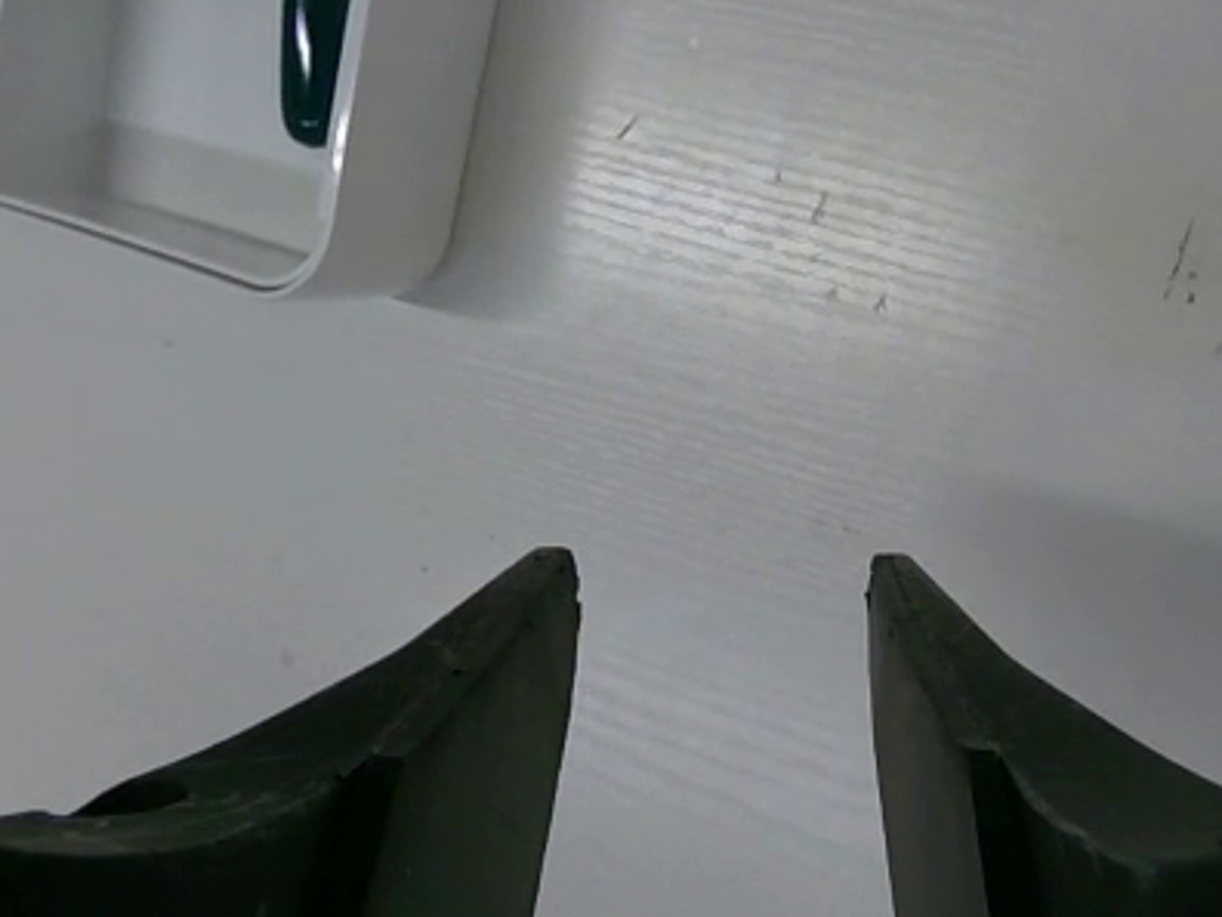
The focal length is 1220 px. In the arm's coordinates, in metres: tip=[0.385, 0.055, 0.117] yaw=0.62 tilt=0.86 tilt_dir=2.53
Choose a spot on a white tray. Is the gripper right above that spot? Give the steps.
White tray: at (91, 91)
Where the gripper would land: (919, 482)
Gap right in the picture ≈ -0.208 m
Gap up in the picture ≈ 0.089 m
Picture right, in the arm's axes = (cos(yaw), sin(yaw)) = (cos(0.62), sin(0.62)) = (0.814, 0.581)
Picture up, in the arm's axes = (-sin(yaw), cos(yaw)) = (-0.581, 0.814)
Move = gap right × picture right + gap up × picture up = -0.208 × (0.814, 0.581) + 0.089 × (-0.581, 0.814) = (-0.221, -0.048) m
Target = tip + move = (0.385, 0.055) + (-0.221, -0.048) = (0.164, 0.007) m
Length of the move = √((-0.221)² + (-0.048)²) = 0.226 m
Lined up (within 0.02 m)? 0.226 ≥ 0.02, so no
